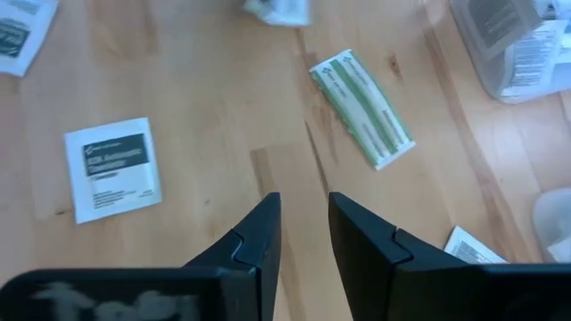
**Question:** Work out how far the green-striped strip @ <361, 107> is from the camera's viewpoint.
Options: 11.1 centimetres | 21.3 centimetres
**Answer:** 21.3 centimetres

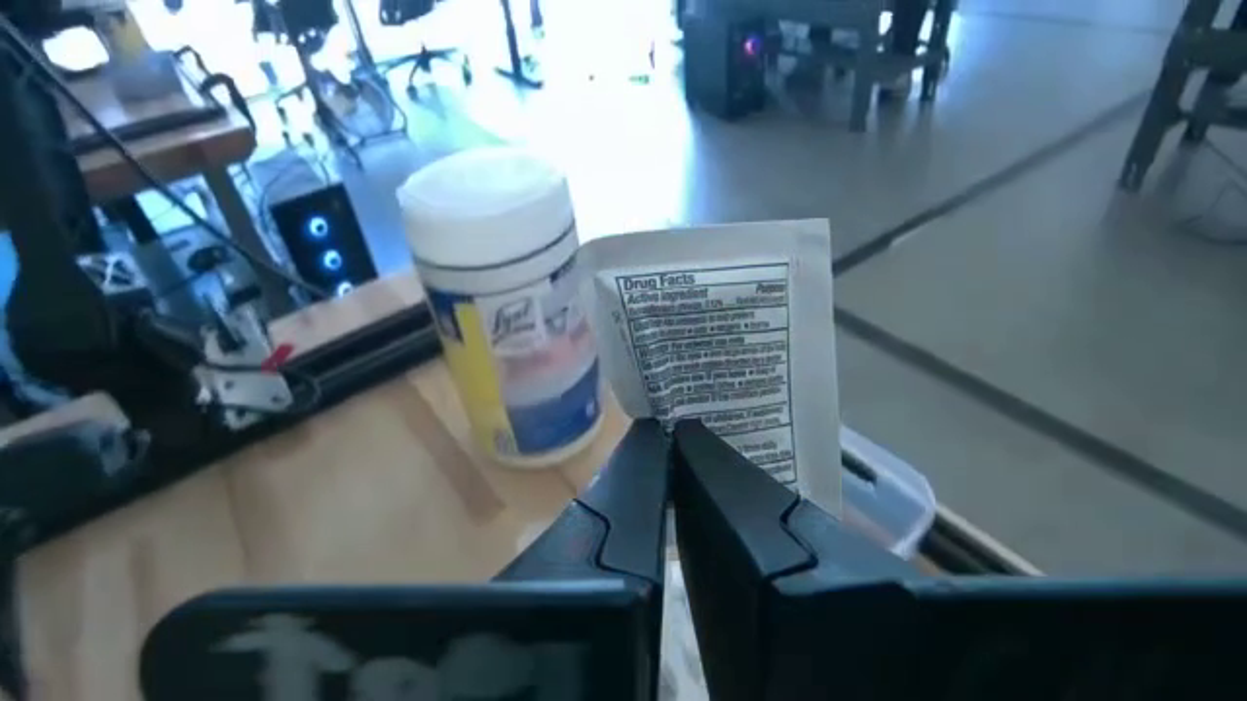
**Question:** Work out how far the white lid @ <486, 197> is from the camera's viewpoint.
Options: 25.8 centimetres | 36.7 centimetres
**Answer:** 36.7 centimetres

